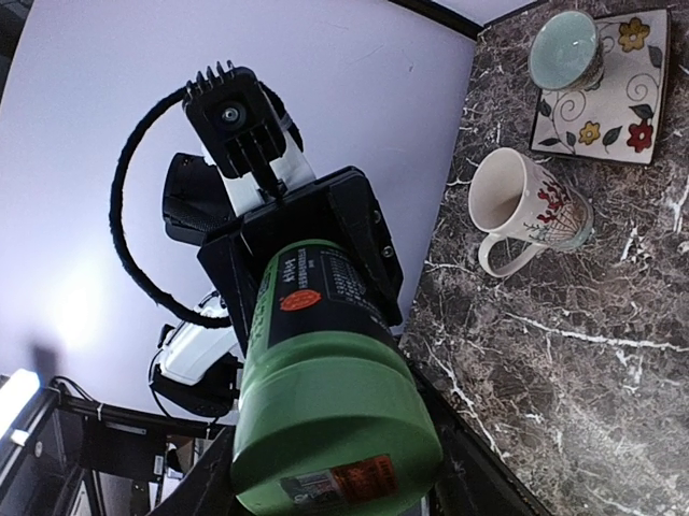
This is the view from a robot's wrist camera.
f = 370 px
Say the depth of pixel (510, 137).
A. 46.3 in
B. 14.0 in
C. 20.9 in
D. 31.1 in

C

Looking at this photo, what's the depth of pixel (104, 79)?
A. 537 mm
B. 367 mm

A

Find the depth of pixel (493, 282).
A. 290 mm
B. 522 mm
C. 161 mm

B

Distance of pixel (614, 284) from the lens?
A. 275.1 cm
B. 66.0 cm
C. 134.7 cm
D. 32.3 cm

D

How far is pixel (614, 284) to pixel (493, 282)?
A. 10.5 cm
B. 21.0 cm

B

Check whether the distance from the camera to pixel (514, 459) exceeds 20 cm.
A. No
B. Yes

B

